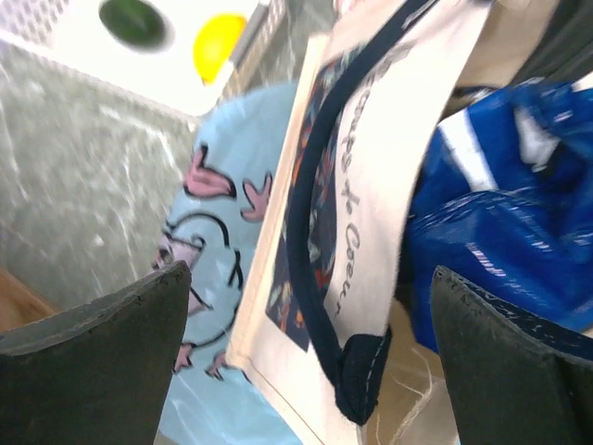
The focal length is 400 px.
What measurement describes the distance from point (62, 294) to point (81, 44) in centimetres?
32.2

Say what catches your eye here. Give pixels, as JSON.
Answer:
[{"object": "dark strap", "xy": [298, 213]}]

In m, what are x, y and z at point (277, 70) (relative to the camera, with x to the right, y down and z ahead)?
(-0.023, -0.191, 0.507)

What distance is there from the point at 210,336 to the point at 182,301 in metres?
0.257

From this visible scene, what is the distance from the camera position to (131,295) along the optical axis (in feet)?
0.362

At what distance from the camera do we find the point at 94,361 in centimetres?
9.0

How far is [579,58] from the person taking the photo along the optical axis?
0.420ft

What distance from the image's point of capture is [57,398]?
0.257 feet

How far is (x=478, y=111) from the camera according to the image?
146 mm

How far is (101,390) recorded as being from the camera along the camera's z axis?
9.3 cm

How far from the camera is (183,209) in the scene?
38.4 centimetres

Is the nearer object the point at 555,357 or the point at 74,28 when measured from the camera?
the point at 555,357

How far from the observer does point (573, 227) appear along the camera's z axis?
0.438ft

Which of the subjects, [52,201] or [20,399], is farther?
[52,201]

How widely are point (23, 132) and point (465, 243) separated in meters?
0.576

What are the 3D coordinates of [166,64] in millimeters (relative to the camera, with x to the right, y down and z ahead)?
(-165, -202, 523)

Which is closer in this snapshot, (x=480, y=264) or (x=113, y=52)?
(x=480, y=264)

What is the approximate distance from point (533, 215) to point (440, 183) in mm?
36
